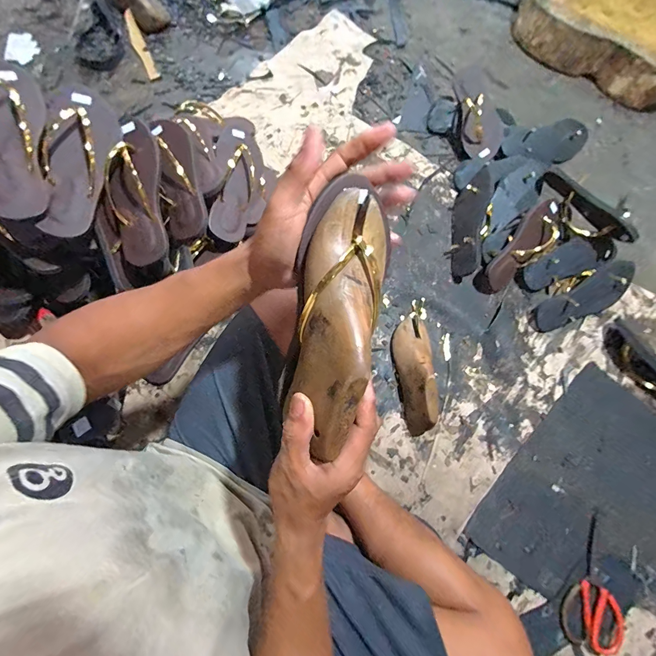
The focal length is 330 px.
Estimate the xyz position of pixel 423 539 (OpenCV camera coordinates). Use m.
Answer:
(0.133, 0.294, 0.464)

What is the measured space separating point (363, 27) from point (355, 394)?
1.179 meters

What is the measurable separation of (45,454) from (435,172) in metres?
0.900

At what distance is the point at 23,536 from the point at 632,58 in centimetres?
140.5

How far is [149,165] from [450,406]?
0.700 metres

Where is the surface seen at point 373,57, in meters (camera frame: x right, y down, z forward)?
(0.127, -0.757, 0.936)

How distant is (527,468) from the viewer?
0.650 metres

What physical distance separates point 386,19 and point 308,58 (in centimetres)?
29.0

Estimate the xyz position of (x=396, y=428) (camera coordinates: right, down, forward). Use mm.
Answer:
(136, 200, 667)

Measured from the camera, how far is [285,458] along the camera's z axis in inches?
11.19

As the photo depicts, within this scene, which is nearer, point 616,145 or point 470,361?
point 470,361

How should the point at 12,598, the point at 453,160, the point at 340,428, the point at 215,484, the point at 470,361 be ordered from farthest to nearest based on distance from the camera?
the point at 453,160
the point at 470,361
the point at 215,484
the point at 340,428
the point at 12,598

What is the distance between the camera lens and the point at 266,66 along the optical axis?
36.12 inches

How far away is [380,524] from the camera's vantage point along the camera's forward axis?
0.489 meters

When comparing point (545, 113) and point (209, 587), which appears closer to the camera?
point (209, 587)

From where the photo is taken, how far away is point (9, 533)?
0.588ft

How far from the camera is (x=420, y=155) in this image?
2.761 ft

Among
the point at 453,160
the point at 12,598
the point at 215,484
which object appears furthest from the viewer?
the point at 453,160

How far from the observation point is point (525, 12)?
0.921 meters

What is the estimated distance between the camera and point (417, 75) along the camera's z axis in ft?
3.023

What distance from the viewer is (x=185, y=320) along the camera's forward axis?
317 millimetres

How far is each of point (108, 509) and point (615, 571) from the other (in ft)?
2.617
